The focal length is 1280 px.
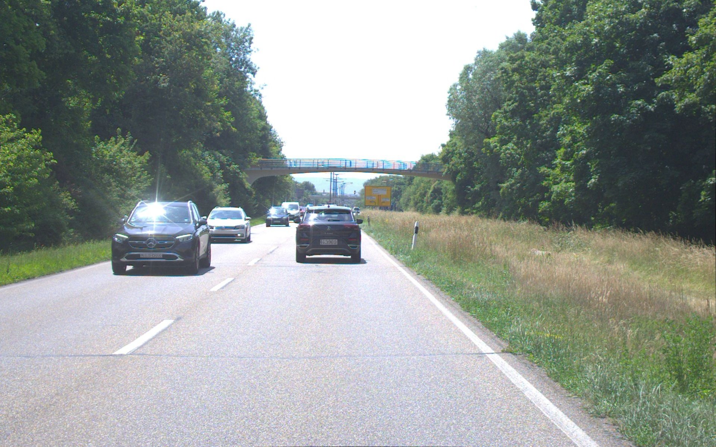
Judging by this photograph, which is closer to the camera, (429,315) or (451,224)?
(429,315)

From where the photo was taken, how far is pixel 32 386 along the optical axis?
10748 millimetres

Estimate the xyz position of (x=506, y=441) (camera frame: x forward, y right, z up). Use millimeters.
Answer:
(8307, 983, -1436)

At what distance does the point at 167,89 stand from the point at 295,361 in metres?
66.3

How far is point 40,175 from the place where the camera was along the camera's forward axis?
40048 mm

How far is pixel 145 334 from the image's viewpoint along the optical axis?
15.0 metres

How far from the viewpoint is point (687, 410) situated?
9230mm

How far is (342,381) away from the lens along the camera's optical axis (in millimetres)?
11172

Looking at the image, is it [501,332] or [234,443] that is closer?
[234,443]

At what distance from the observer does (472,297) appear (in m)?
20.6

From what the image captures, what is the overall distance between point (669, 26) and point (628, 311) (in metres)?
35.6

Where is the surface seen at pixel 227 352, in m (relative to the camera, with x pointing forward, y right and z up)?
(13.26, -1.33, -1.38)

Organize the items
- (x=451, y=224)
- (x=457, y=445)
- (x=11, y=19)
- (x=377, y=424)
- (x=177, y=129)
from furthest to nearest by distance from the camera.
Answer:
1. (x=177, y=129)
2. (x=451, y=224)
3. (x=11, y=19)
4. (x=377, y=424)
5. (x=457, y=445)

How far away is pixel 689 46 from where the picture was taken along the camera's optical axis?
5164 cm

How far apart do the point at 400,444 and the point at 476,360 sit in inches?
180

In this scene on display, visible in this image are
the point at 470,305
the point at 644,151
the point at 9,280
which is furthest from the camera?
the point at 644,151

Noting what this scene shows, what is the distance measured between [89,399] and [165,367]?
2.09m

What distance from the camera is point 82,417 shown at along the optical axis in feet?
30.2

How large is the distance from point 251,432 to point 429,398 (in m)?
1.98

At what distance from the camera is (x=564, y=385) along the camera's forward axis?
10950 millimetres

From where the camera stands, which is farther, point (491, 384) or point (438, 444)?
point (491, 384)

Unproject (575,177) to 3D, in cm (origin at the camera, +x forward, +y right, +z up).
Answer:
(6957, 1198, 224)

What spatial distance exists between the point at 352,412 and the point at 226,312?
29.5 ft
